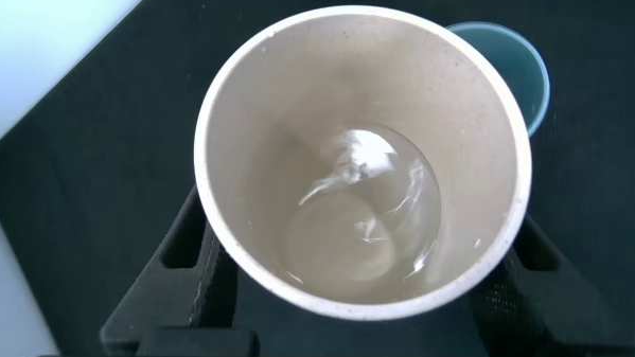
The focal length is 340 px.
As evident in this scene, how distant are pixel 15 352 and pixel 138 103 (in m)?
0.266

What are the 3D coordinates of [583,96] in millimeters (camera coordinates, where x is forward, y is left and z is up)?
(243, -189, 58)

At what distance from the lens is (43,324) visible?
1.156 ft

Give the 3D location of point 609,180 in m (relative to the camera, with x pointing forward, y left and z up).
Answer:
(0.232, -0.198, -0.001)

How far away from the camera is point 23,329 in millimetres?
336

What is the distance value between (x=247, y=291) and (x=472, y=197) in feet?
0.794

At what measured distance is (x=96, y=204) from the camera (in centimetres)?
34.7

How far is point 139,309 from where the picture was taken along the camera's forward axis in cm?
6.9

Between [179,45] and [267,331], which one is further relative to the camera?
[179,45]

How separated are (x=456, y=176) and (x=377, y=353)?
20.4 centimetres

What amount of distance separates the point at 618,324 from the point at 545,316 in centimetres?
1.3

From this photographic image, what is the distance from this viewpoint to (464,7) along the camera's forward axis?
0.271 m

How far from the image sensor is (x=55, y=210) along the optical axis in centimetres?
36.2

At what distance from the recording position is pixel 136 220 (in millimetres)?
332

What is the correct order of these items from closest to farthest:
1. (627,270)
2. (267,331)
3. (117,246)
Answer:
(627,270), (267,331), (117,246)

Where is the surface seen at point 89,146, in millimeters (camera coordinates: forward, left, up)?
(359, 242, 34)

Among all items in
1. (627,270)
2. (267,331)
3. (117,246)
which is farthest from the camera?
(117,246)

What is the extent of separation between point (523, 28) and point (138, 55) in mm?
356

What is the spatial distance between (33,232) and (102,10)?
25.3 centimetres

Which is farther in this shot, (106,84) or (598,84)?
(106,84)

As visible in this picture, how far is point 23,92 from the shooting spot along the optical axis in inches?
14.68

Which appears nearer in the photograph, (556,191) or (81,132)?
(556,191)

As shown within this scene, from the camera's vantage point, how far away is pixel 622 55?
24.0 centimetres
